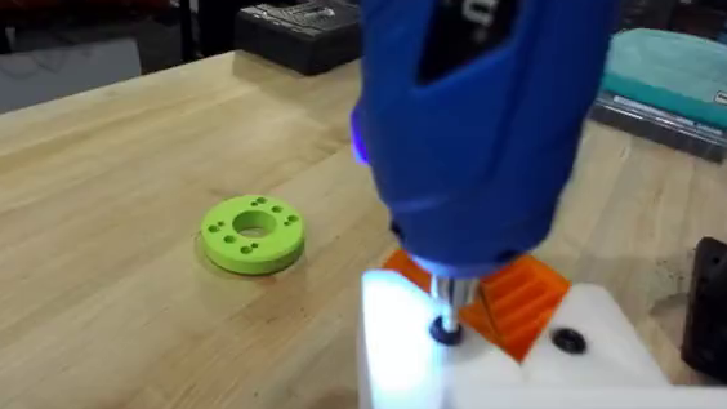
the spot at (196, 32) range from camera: 112 inches
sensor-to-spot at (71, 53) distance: 53 inches
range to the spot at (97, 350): 12 inches
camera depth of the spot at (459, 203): 5 inches
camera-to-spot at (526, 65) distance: 4 inches
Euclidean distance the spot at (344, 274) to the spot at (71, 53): 53 inches
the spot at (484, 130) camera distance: 4 inches
